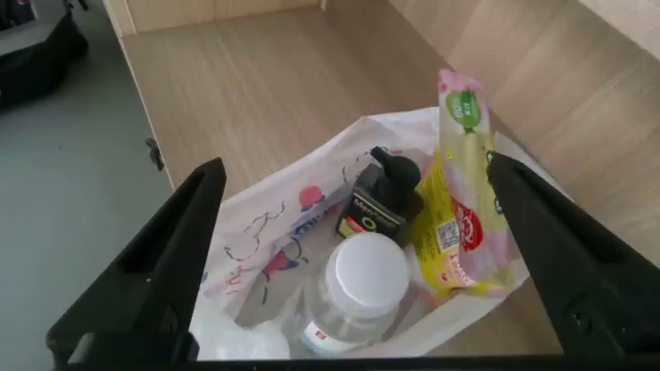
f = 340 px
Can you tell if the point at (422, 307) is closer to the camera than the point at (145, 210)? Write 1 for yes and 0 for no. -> 1
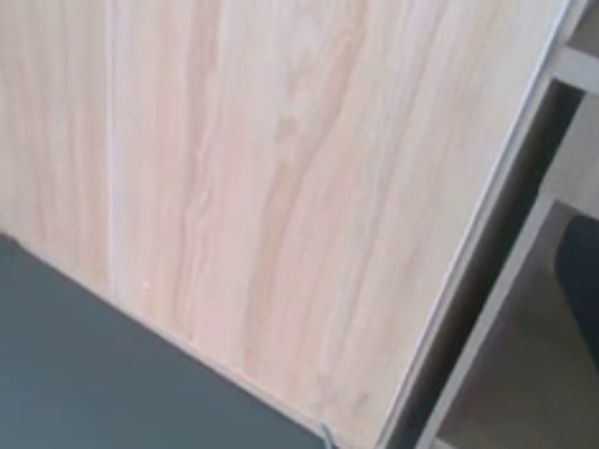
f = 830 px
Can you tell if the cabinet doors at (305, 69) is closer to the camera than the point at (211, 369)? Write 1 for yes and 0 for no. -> 1
